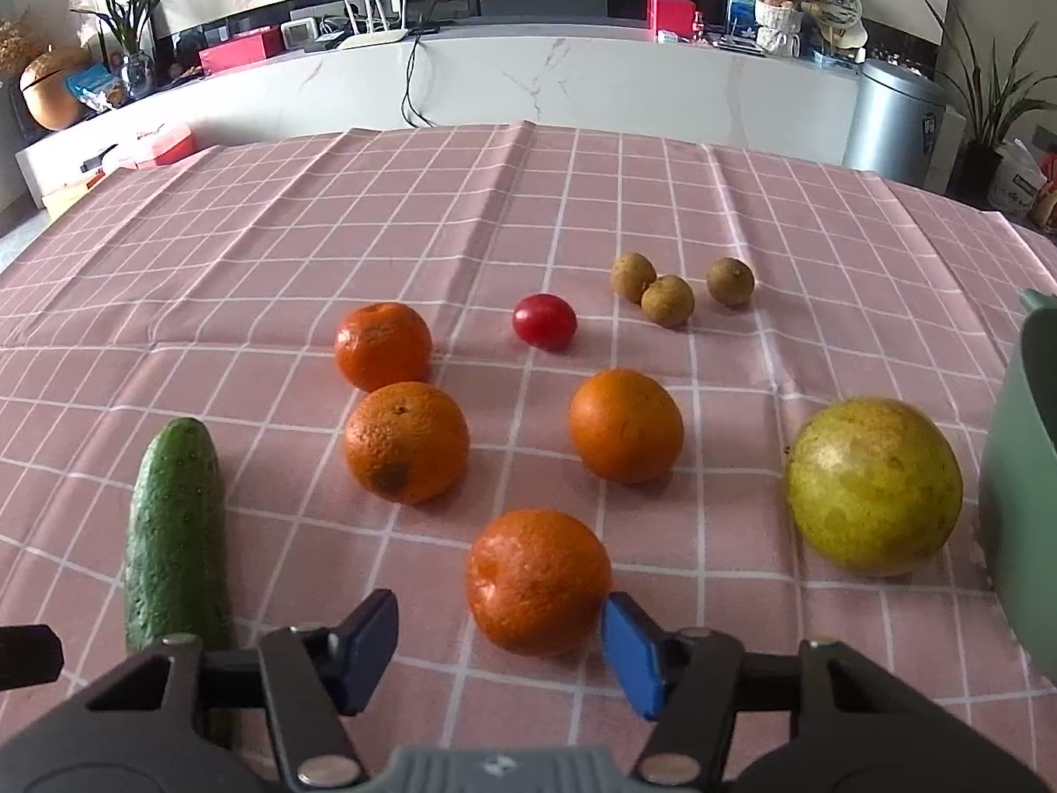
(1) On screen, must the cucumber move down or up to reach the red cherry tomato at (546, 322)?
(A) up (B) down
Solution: A
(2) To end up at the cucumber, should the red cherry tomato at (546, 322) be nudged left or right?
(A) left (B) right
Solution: A
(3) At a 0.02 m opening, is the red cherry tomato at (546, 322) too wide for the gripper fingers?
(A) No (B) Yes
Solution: B
